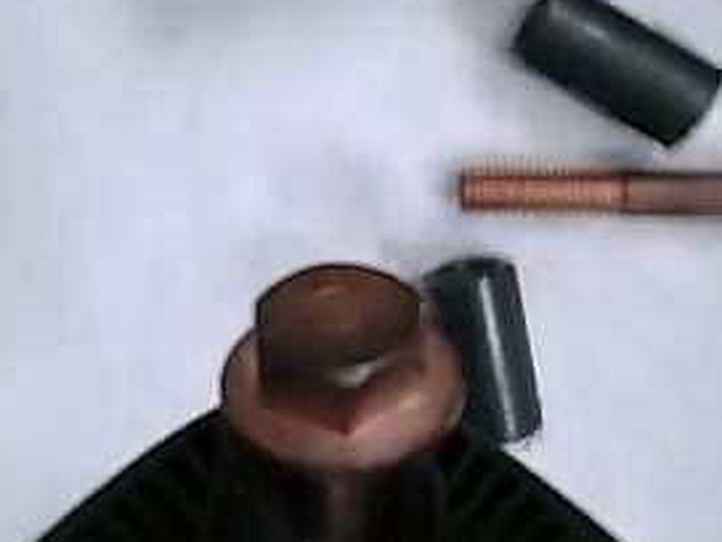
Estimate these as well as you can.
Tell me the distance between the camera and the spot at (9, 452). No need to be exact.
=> 24 cm
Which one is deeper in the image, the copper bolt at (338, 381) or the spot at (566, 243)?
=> the spot at (566, 243)
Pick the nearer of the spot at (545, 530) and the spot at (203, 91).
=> the spot at (545, 530)
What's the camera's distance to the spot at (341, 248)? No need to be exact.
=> 23 cm
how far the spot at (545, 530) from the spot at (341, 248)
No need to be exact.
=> 12 cm
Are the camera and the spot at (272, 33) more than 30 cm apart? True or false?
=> false
